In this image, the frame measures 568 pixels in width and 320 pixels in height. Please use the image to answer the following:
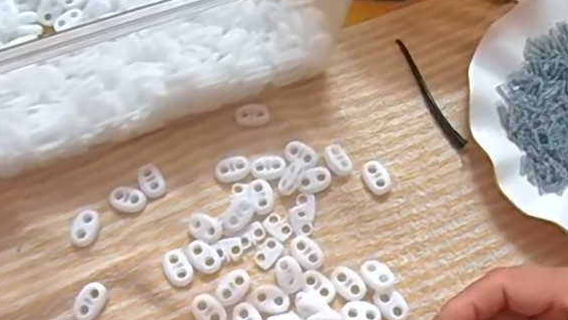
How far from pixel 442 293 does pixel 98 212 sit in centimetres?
21.4

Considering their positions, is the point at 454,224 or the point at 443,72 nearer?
the point at 454,224

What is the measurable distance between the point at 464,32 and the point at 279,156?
164 mm

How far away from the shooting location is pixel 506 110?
0.360 m

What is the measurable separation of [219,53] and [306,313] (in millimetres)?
167

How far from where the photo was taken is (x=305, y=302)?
1.064ft

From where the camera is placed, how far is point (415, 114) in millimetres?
379

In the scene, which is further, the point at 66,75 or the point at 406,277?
the point at 66,75

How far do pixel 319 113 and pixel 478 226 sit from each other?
4.90 inches

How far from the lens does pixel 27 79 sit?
0.373m

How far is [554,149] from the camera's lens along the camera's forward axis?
1.146 ft

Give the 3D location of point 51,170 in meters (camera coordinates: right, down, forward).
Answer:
(-0.149, 0.006, 0.369)

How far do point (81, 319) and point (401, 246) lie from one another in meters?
0.191

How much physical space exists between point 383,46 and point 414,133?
0.231 feet

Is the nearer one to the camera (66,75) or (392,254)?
(392,254)

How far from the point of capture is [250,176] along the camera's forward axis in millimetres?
363

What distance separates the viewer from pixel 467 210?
1.162 ft

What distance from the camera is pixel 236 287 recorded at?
33.5 cm

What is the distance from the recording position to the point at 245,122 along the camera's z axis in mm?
376

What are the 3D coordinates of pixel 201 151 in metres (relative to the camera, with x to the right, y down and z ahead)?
(-0.053, -0.005, 0.373)

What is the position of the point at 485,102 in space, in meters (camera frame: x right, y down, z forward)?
(0.130, -0.037, 0.363)
